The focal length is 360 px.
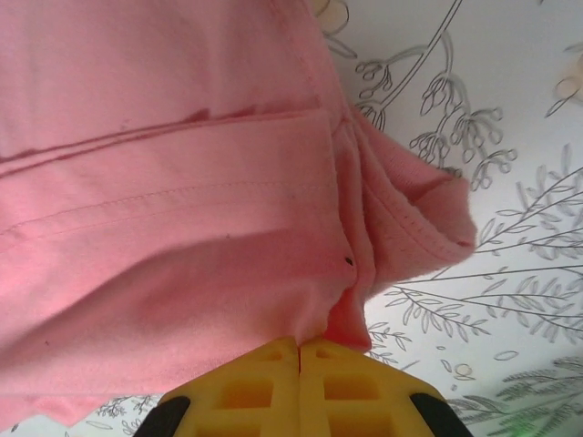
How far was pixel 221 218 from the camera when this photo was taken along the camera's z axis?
11.8cm

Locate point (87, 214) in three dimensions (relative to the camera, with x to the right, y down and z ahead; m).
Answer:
(-0.074, -0.001, 0.126)

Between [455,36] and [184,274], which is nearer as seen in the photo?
[455,36]

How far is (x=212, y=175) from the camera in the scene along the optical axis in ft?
0.37

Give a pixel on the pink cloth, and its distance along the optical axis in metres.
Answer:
(183, 200), 0.118 metres

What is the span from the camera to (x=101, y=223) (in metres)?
0.13

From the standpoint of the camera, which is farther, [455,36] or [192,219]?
[192,219]

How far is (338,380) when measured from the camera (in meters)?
0.07

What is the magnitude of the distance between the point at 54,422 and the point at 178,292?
0.13 metres

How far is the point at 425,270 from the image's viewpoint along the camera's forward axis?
116 mm

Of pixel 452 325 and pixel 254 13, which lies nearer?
pixel 254 13

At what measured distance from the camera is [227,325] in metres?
0.12

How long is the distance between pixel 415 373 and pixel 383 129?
0.321 feet

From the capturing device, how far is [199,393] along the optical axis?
2.52 inches

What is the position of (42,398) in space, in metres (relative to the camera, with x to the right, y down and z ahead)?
(-0.113, 0.081, 0.158)

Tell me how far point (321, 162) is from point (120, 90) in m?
0.07

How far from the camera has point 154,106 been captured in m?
0.11

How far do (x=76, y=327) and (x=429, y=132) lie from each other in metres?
0.14
